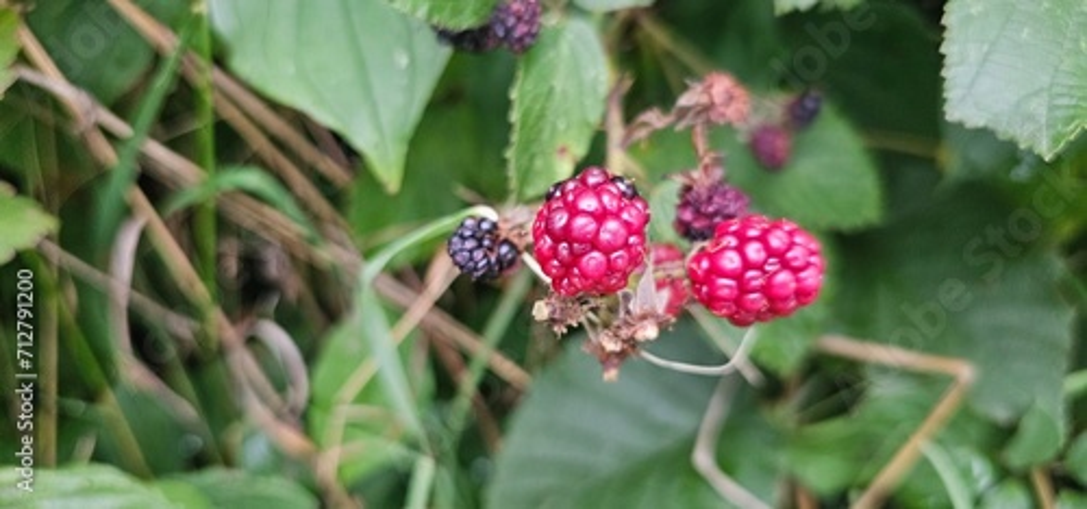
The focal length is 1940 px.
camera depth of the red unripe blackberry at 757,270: 29 cm
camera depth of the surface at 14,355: 37 cm
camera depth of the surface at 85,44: 36 cm
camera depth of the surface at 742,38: 38 cm
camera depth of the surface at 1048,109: 31 cm
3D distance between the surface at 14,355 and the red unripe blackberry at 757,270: 16 cm
